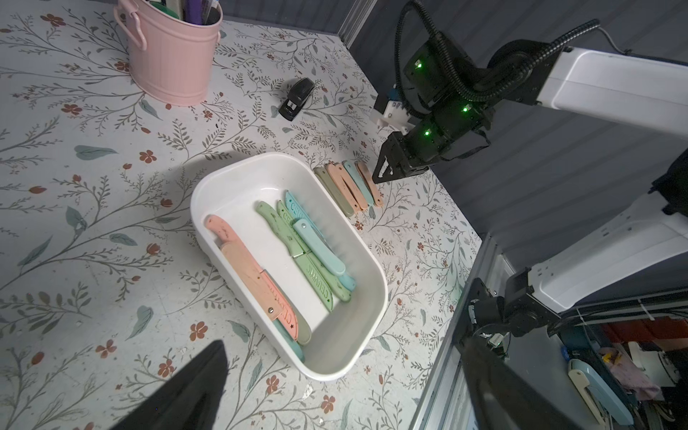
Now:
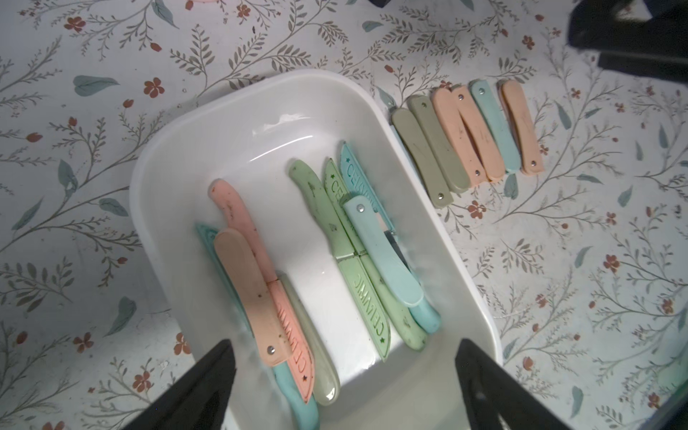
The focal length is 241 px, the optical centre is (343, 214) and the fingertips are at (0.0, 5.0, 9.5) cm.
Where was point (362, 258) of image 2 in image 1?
[308, 254]
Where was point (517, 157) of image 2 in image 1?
[371, 198]
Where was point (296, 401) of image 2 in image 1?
[289, 341]
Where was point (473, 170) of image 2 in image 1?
[353, 204]
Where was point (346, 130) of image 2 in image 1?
[289, 184]
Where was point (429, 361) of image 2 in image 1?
[355, 304]
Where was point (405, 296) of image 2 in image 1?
[337, 269]
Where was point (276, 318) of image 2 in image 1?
[269, 291]
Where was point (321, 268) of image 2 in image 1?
[285, 264]
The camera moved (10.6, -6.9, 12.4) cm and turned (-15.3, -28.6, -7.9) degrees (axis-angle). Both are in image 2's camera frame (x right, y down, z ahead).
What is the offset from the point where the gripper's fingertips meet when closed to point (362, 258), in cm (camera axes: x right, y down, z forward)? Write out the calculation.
Same point in image 1: (308, 254)
Lens distortion: small
Without the rotation = (308, 254) rotated by (15.3, 28.6, 7.9) degrees = (432, 192)
Disparity in x = 432 - 362 = 70 px
Pixels from centre = 432 - 343 = 89 px
Depth = (focal length * move right - pixels from centre * move ahead) / disparity = (241 * 10.6 - 89 * 12.4) / 70 = (2554.6 - 1103.6) / 70 = 1451 / 70 = 20.7 cm
Right of the camera ~ 1.6 cm
Down from the camera ~ 3.5 cm
From the fingertips = (right, down, depth) - fingertips = (1.6, 3.5, 20.7) - (0.0, 5.0, 9.5) = (1.6, -1.5, 11.2) cm
Between the fingers? no
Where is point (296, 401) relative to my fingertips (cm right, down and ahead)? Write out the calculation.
Same point in image 1: (289, 341)
Lens distortion: small
Without the rotation = (289, 341) rotated by (15.3, 28.6, 7.9) degrees = (400, 267)
Disparity in y = 267 - 401 = -134 px
Pixels from centre = 267 - 214 = 53 px
Depth = (focal length * move down - pixels from centre * move ahead) / disparity = (241 * (-6.9) - 53 * 12.4) / (-134) = (-1662.9 - 657.2) / (-134) = -2320.1 / (-134) = 17.3 cm
Right of the camera ~ -3.4 cm
Down from the camera ~ 12.5 cm
From the fingertips = (right, down, depth) - fingertips = (-3.4, 12.5, 17.3) - (0.0, 5.0, 9.5) = (-3.4, 7.5, 7.8) cm
Between the fingers? no
